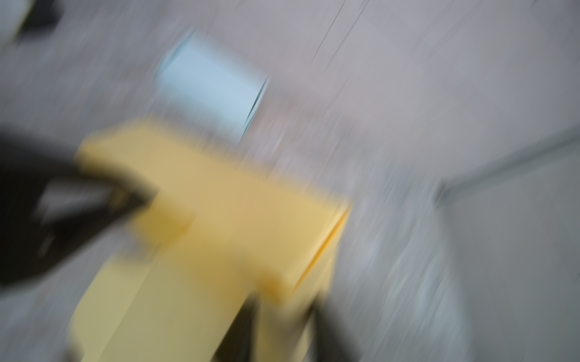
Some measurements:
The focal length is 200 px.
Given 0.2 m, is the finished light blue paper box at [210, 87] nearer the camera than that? no
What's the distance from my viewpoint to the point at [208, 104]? 0.338 m
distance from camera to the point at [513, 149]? 0.519 m
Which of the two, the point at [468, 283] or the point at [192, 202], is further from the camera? the point at [468, 283]
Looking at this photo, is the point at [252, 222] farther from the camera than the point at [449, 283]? no
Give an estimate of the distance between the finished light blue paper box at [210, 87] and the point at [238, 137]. 0.085 m
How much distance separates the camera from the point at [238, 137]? 0.370 m
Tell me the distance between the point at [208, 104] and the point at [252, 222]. 0.321 m
